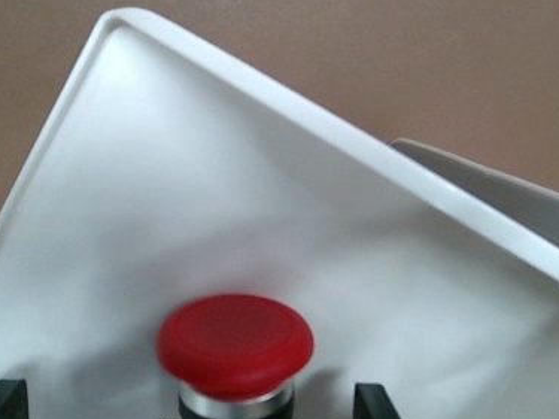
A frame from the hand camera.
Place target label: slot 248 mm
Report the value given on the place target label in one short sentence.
The place target label gives 248 mm.
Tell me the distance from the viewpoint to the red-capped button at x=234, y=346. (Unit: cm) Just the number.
14.2
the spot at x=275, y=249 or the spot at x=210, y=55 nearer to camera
spot at x=210, y=55
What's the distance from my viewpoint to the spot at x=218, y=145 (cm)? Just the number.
14.3
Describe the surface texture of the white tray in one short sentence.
The white tray looks smooth and plain, with soft shadows across it.
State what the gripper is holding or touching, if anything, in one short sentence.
The gripper does not appear to be holding anything, though a red-topped object sits between its dark finger tips.
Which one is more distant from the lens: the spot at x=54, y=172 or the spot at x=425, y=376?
spot at x=425, y=376
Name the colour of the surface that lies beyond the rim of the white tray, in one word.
Brown
